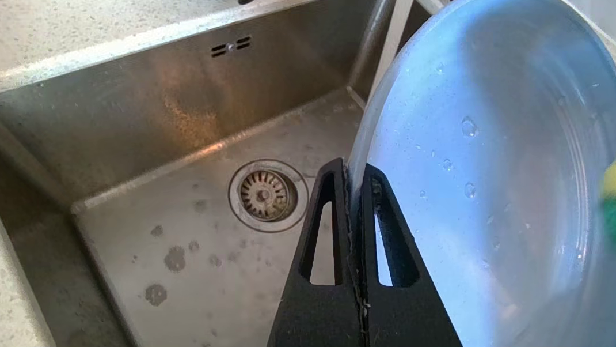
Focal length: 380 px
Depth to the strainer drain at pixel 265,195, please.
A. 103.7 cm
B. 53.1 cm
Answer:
B. 53.1 cm
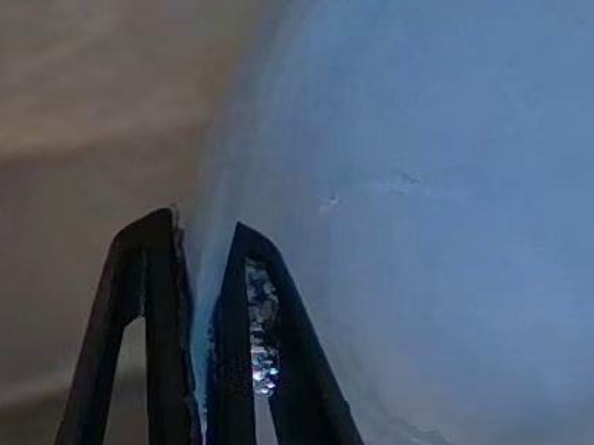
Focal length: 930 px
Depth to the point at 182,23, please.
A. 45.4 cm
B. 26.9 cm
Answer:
A. 45.4 cm
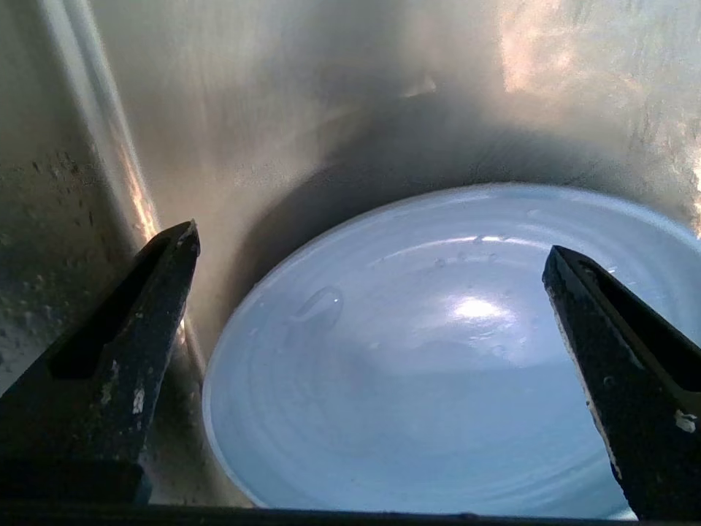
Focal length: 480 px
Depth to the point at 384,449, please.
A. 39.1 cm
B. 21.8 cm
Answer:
B. 21.8 cm
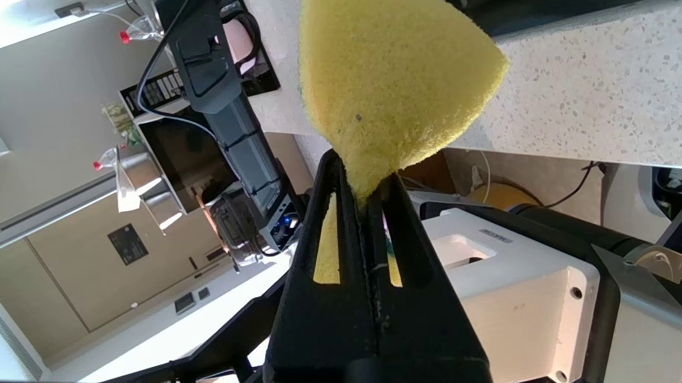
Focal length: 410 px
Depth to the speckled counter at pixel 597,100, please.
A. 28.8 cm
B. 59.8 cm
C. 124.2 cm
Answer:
A. 28.8 cm
